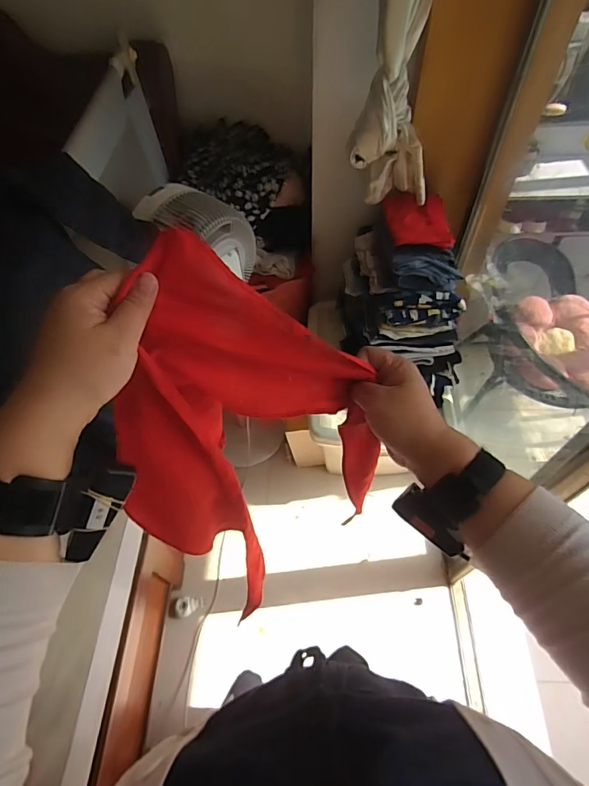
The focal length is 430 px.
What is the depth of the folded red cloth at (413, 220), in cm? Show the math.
Edges: (384, 220), (447, 220)
Real span: about 16.8 cm
Span in pixels = 447 - 384 = 63 px
Depth = focal length * real span / span in pixels = 430 * 16.8 / 63 = 114.7 cm
